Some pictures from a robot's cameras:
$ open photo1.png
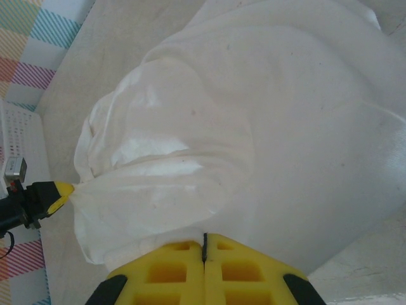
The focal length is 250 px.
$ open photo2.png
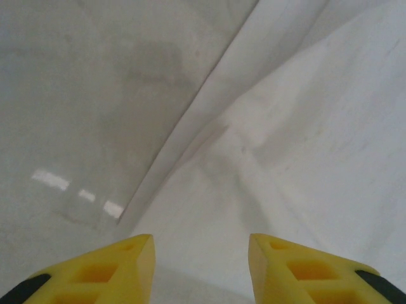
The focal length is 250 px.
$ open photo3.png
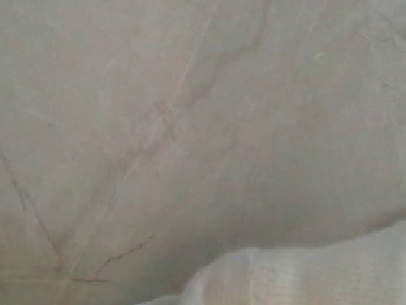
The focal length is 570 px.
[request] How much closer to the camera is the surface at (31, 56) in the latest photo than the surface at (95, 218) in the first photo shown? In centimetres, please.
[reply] 40.2 centimeters
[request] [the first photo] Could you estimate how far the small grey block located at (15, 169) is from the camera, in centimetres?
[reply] 47.0 centimeters
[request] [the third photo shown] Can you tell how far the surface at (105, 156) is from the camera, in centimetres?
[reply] 8.1 centimeters
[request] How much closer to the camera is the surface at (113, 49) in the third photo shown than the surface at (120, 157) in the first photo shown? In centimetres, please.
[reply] 33.7 centimeters
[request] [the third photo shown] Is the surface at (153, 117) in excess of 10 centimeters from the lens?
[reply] no
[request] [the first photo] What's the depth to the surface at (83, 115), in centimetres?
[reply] 56.6 centimeters
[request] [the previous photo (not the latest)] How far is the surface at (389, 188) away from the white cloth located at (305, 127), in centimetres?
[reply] 8.2 centimeters
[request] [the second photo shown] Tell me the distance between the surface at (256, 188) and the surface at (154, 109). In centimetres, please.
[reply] 7.3 centimeters
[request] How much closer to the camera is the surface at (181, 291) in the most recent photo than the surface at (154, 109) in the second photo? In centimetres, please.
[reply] 2.5 centimeters
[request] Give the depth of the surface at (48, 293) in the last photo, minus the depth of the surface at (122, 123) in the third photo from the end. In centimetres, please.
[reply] -33.4 centimeters
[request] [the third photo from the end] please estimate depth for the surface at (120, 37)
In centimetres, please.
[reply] 46.9 centimeters
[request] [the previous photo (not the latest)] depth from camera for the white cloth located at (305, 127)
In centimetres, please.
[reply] 13.8 centimeters
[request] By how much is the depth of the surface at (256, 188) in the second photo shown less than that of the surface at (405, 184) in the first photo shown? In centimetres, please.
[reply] 5.3 centimeters
